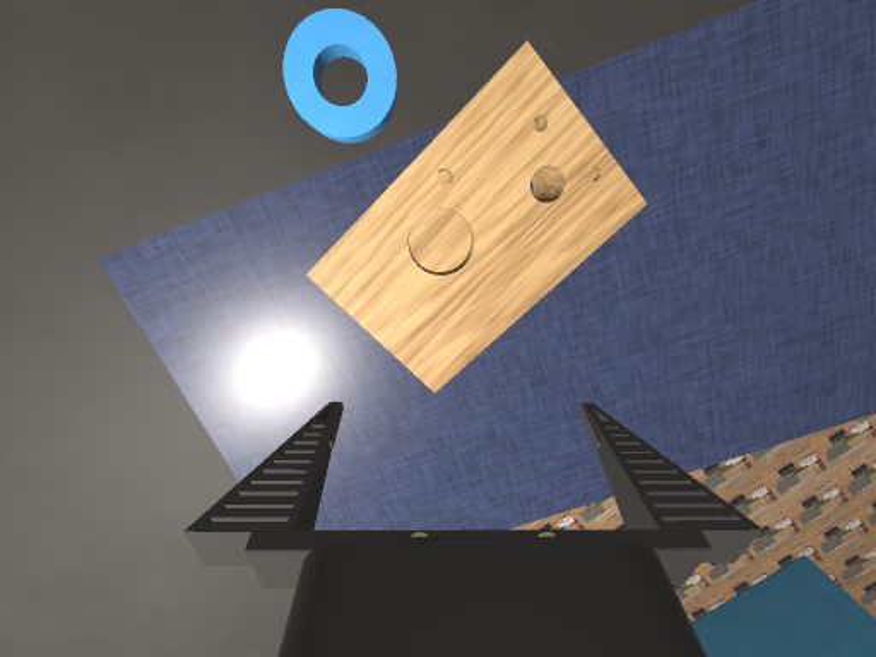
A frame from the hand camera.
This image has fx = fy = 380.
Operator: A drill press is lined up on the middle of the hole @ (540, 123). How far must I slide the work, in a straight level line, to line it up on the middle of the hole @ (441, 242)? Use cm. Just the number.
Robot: 7.9
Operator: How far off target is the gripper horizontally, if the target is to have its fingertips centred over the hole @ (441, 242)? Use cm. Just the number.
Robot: 6.4
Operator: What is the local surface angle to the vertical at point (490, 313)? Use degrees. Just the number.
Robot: 90
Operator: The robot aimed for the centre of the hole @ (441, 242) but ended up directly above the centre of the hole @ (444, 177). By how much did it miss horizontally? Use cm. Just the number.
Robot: 3.4
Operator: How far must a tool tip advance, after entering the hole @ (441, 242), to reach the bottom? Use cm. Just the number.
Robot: 1.3
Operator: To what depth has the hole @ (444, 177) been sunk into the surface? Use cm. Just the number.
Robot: 1.7
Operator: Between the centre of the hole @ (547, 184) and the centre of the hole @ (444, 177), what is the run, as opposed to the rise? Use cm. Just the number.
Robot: 5.6
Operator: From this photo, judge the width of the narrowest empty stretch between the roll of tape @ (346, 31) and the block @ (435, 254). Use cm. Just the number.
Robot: 3.3
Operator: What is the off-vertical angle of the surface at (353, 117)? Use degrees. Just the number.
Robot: 90
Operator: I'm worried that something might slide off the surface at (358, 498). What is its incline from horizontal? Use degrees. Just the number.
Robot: 0
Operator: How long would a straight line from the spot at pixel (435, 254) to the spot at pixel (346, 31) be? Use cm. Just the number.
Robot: 13.6
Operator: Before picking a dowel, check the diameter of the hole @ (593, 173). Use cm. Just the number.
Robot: 0.8
